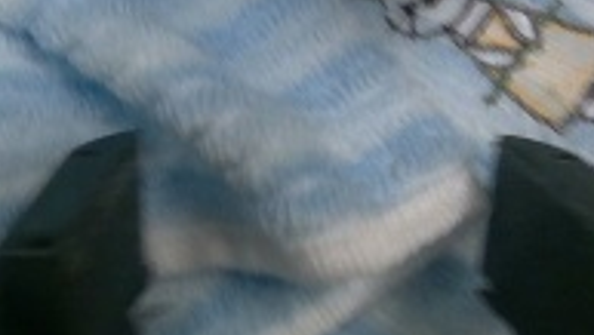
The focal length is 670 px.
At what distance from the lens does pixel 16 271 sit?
0.07 m

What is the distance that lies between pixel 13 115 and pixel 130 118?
1.8cm

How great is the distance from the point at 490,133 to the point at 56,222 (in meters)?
0.08

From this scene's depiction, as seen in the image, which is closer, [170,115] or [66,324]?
[66,324]

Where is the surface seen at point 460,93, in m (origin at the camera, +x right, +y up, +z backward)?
(0.030, 0.014, -0.126)

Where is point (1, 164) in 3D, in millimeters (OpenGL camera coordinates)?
(-44, 0, -96)

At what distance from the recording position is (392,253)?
3.46 inches

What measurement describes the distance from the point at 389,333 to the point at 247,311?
0.03 metres

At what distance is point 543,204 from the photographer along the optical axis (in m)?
0.08

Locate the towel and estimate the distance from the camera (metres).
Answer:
[297, 198], 0.086 metres

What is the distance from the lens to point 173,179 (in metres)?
0.10

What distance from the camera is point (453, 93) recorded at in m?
0.13

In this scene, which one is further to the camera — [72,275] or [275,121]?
[275,121]

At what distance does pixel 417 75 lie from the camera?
0.13 metres

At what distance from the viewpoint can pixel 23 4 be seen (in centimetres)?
9.7

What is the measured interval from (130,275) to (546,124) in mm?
80

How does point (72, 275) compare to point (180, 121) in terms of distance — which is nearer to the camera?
point (72, 275)

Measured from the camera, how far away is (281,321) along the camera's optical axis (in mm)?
107
